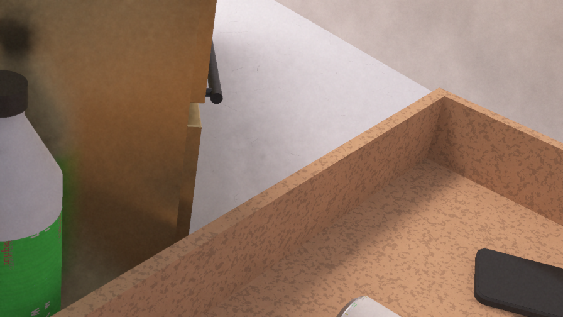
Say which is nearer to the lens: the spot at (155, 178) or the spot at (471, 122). spot at (155, 178)
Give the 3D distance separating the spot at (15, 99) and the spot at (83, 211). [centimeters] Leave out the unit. 12.3
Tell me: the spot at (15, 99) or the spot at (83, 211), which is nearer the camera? spot at (15, 99)
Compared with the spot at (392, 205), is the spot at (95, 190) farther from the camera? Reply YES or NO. NO
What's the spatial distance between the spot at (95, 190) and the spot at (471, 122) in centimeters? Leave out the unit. 40.6
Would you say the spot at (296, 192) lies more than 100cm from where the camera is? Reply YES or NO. NO
